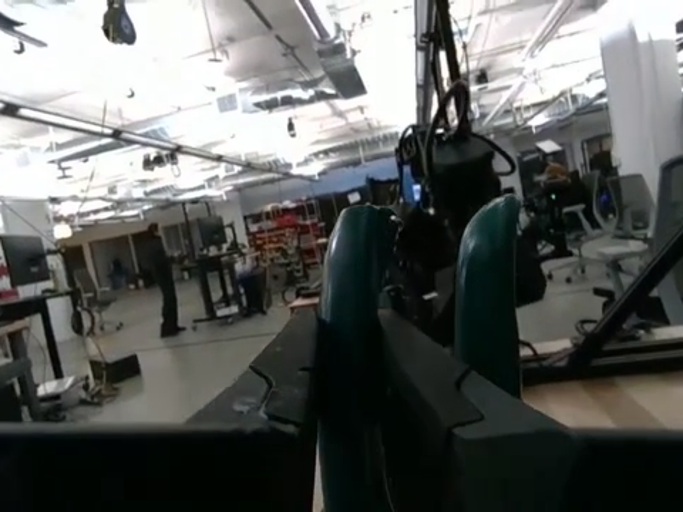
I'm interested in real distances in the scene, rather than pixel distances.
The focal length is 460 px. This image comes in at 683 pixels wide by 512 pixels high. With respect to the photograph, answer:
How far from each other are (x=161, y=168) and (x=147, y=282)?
1.493 m

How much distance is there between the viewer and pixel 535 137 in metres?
5.354

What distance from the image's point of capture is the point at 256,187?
5933mm

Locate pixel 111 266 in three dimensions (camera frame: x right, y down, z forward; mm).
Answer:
(-2883, 133, 5566)

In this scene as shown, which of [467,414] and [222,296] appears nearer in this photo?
[467,414]

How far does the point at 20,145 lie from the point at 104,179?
0.978 metres

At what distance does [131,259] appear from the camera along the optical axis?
570.8 cm

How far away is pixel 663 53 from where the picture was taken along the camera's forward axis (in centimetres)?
426.6

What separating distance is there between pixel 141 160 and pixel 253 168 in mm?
1432

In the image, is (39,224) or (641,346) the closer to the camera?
(641,346)

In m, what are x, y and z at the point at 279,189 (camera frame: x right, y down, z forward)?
(-0.810, -0.853, 5.923)

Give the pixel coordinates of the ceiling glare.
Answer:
(276, 57)

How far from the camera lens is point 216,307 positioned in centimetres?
585.4

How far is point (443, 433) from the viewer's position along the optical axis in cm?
6.3

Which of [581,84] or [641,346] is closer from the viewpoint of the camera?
[641,346]

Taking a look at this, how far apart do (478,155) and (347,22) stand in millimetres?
4165

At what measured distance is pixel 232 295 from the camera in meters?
5.863

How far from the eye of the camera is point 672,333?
2.526 ft
